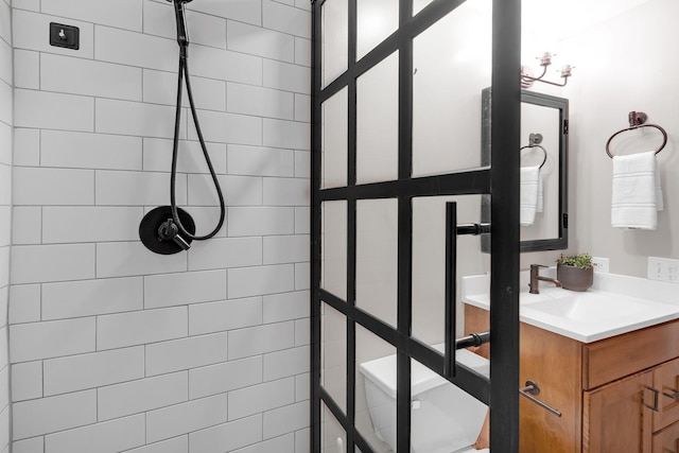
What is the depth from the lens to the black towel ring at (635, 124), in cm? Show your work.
Opposite edges: (606, 140), (668, 140)
Physical size across the view ≈ 30.6 cm
Size in pixels = 668 - 606 = 62 px
Focal length ≈ 350 px
Distance = focal length * physical size / size in pixels = 350 * 30.6 / 62 = 172.7 cm
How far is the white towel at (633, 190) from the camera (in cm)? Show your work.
Opposite edges: (637, 152), (636, 228)
Physical size across the view ≈ 36.3 cm
Size in pixels = sqrt((637 - 636)^2 + (228 - 152)^2) = 76 px
Distance = focal length * physical size / size in pixels = 350 * 36.3 / 76 = 167.2 cm
